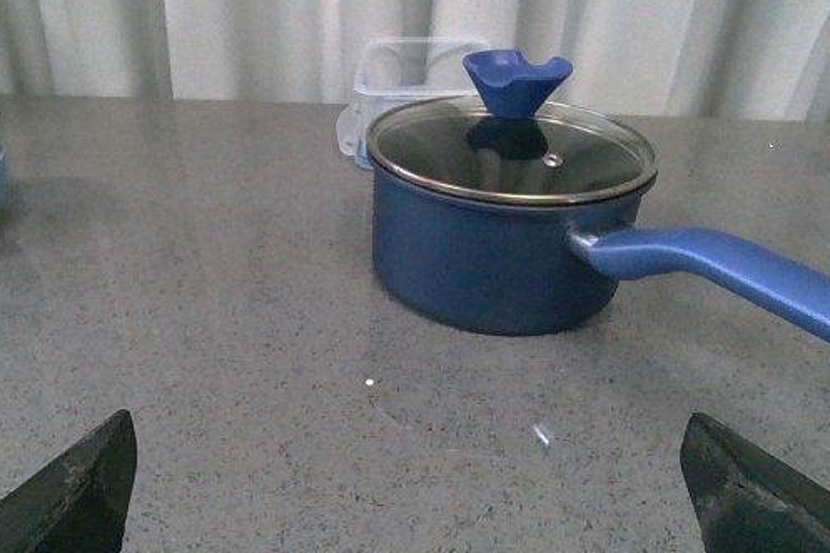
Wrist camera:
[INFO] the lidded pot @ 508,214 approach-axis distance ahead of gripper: 23.5 cm
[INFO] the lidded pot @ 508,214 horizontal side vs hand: right
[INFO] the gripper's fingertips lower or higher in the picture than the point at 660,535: higher
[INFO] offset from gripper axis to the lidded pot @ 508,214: right by 7.6 cm and down by 7.1 cm
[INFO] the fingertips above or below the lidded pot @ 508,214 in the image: below
